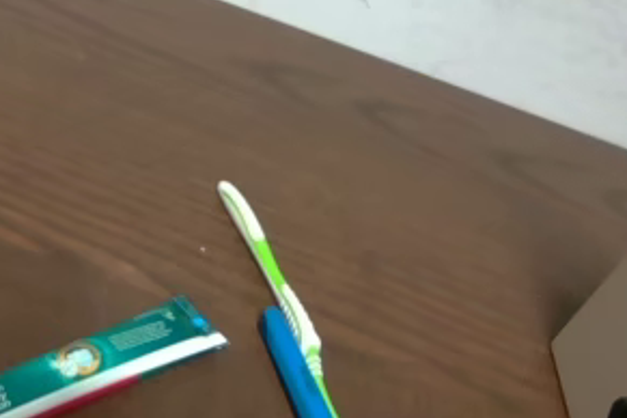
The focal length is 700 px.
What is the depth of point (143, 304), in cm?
31.4
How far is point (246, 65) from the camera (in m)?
0.522
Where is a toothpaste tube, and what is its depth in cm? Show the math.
Location: (18, 397)
Opposite edges: (61, 347), (83, 403)
Span in pixels = sqrt((83 - 61)^2 + (403 - 347)^2) = 60 px
Actual span ≈ 2.2 cm
Distance = focal length * actual span / span in pixels = 700 * 2.2 / 60 = 25.7 cm
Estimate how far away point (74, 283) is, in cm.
31.2
